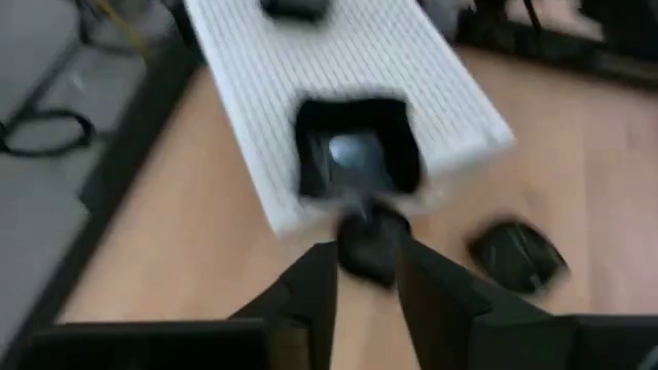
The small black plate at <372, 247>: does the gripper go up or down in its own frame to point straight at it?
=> down
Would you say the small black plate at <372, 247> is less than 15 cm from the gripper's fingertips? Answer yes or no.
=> no
